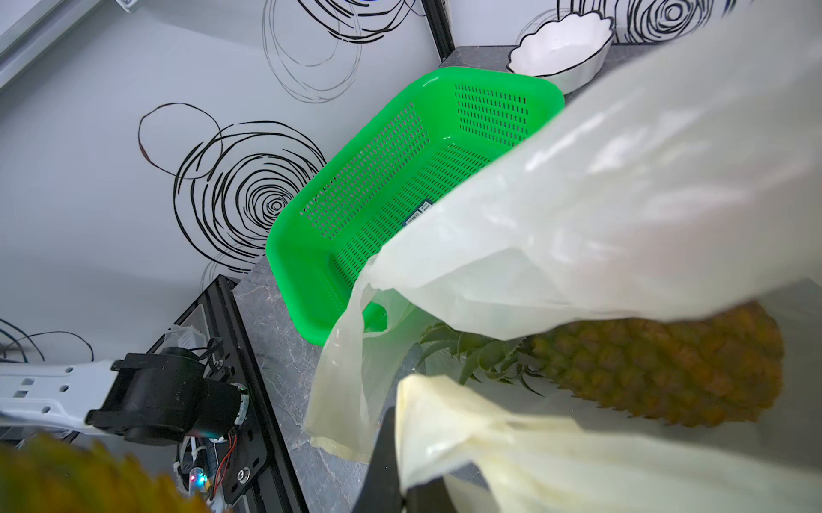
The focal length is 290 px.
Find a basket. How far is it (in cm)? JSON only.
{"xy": [466, 113], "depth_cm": 44.3}
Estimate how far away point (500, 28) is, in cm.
59.2
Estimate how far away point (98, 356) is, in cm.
55.3
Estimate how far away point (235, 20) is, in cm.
47.3
